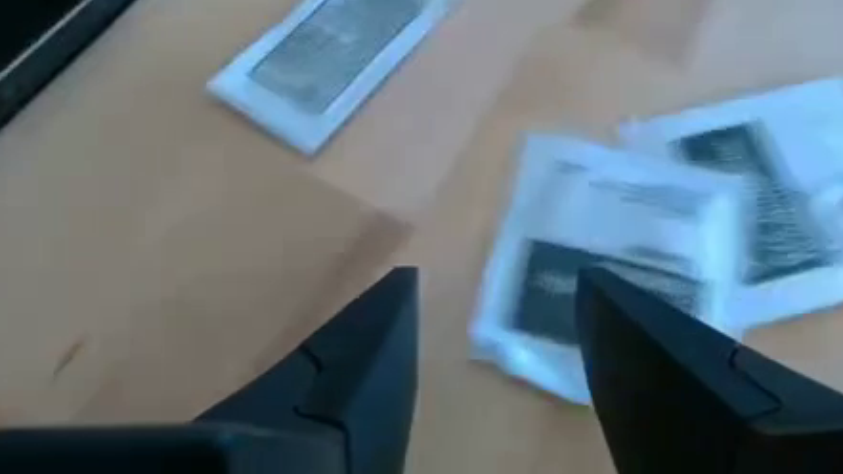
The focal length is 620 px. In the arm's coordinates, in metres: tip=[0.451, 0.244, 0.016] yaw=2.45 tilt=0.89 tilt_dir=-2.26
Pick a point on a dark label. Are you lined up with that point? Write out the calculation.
Dark label: at (731, 151)
Going straight down, the gripper lands at: (502, 319)
Offset right in the image ≈ 0.056 m
Offset up in the image ≈ 0.041 m
Image right, in the arm's axes = (cos(yaw), sin(yaw)) = (cos(2.45), sin(2.45)) = (-0.770, 0.638)
Image up, in the arm's axes = (-sin(yaw), cos(yaw)) = (-0.638, -0.770)
Move = offset right * image right + offset up * image up = 0.056 * (-0.770, 0.638) + 0.041 * (-0.638, -0.770) = (-0.069, 0.004) m
Target = tip + move = (0.451, 0.244) + (-0.069, 0.004) = (0.382, 0.248) m
Length of the move = sqrt((-0.069)^2 + 0.004^2) = 0.069 m
Lined up (within 0.02 m)? 0.069 >= 0.02, so no
